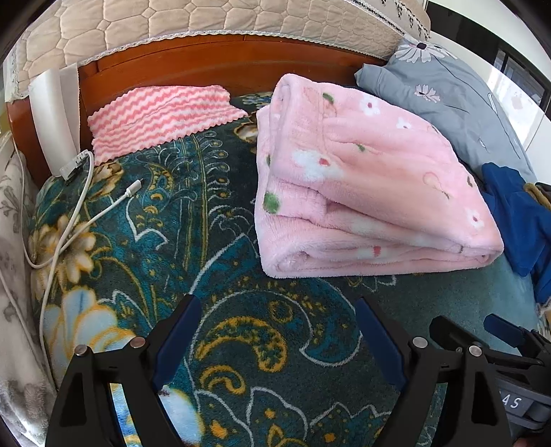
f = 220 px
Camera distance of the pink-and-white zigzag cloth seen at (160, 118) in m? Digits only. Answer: 0.247
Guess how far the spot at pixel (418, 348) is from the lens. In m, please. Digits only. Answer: 0.058
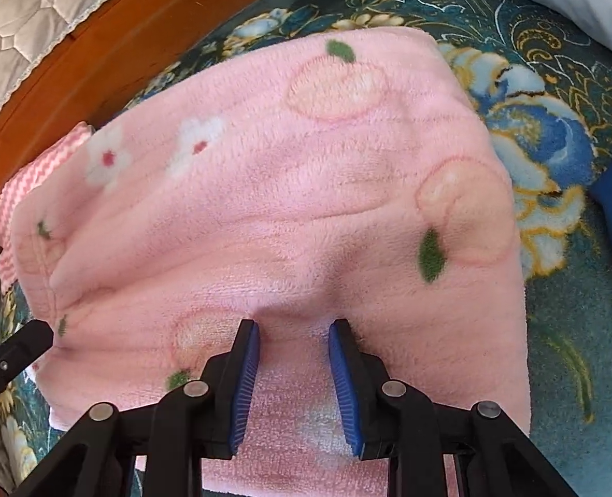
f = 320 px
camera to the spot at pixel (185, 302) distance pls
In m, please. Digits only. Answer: 0.120
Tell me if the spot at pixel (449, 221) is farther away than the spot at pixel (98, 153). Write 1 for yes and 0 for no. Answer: 0
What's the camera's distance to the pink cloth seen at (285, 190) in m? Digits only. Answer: 0.117
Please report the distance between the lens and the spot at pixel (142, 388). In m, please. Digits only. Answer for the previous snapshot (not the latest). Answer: 0.041
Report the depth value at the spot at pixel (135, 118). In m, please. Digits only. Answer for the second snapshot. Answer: 0.135
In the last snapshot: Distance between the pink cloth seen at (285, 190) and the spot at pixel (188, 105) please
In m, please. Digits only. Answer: 0.067
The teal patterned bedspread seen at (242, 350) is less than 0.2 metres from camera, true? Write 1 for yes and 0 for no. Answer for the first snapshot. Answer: 1
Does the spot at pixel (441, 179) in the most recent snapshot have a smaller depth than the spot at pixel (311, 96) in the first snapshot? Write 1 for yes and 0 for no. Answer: 1
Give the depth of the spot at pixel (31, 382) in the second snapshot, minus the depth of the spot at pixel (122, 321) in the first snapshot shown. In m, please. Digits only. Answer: 0.093
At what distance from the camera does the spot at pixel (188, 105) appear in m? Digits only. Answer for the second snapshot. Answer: 0.132
